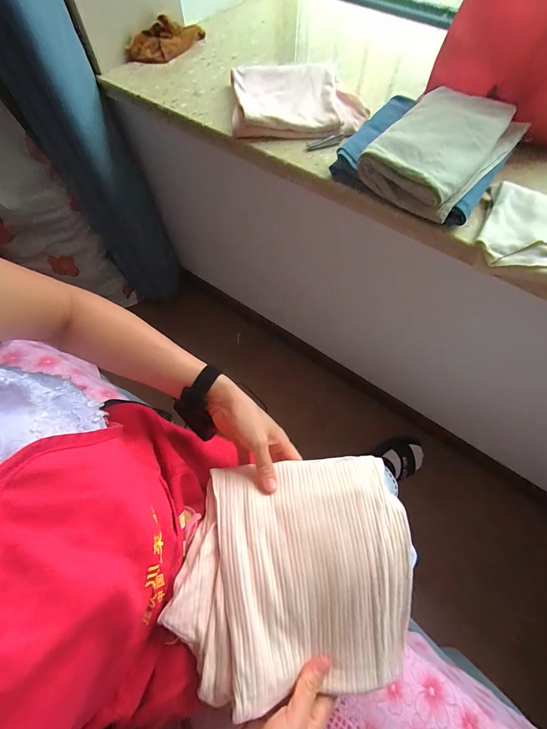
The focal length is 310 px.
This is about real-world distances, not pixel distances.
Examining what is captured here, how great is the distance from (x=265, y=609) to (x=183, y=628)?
3.33 inches

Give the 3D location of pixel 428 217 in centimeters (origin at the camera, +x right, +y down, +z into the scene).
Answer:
(24.3, -23.2, 48.3)

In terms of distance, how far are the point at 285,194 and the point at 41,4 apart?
622 millimetres

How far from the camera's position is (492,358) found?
0.911 meters

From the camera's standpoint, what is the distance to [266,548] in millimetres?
342

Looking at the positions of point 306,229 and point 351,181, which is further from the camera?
point 306,229

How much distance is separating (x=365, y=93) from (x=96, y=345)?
135.8cm

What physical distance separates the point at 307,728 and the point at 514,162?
868 mm

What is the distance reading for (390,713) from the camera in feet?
1.279

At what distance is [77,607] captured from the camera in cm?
18.8

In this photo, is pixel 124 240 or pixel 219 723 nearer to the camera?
pixel 219 723

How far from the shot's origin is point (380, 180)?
47.8cm

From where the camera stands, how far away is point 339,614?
329 mm

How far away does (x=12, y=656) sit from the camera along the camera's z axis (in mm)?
150

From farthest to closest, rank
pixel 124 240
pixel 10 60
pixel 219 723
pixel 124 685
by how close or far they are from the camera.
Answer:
pixel 124 240 → pixel 10 60 → pixel 219 723 → pixel 124 685

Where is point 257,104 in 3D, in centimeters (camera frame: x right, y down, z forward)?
(-3.2, -52.2, 61.7)

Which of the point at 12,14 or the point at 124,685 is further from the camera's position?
the point at 12,14

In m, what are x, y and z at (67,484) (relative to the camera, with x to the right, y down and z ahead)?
(-0.138, 0.080, 0.206)

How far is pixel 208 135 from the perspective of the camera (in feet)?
2.133

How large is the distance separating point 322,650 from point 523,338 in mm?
896

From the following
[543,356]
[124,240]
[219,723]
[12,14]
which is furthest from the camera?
[124,240]

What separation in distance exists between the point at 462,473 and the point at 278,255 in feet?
3.125

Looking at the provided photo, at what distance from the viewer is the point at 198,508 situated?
0.406 meters
